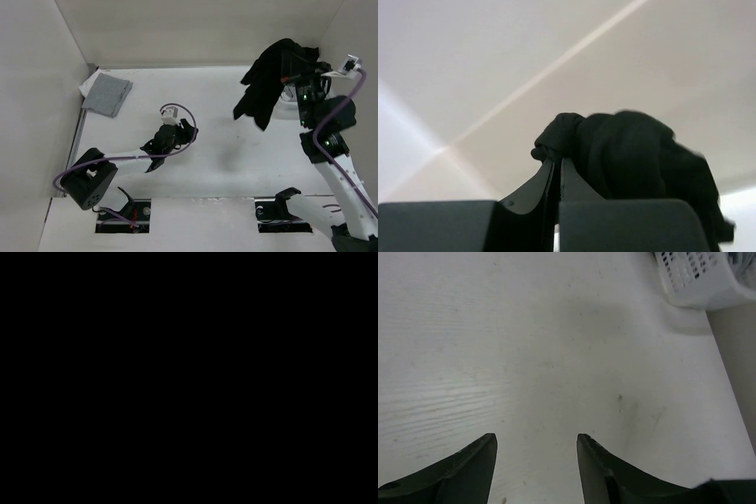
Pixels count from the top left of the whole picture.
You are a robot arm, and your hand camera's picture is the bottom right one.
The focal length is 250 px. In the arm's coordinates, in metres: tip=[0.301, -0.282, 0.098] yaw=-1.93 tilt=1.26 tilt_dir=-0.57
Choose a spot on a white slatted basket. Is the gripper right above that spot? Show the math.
White slatted basket: at (697, 278)
Where the gripper would land: (483, 456)
Offset right in the picture ≈ 0.319 m
Offset up in the picture ≈ 0.309 m
Picture right, in the arm's axes = (cos(yaw), sin(yaw)) = (cos(-1.93), sin(-1.93)) = (-0.352, -0.936)
Picture up, in the arm's axes = (-sin(yaw), cos(yaw)) = (0.936, -0.352)
Move = offset right × picture right + offset up × picture up = 0.319 × (-0.352, -0.936) + 0.309 × (0.936, -0.352) = (0.177, -0.407) m
New position = tip + move = (0.301, -0.282) + (0.177, -0.407) = (0.478, -0.689) m
Distance to move = √(0.177² + (-0.407)²) = 0.444 m
Lined up (within 0.02 m)? 0.444 ≥ 0.02, so no
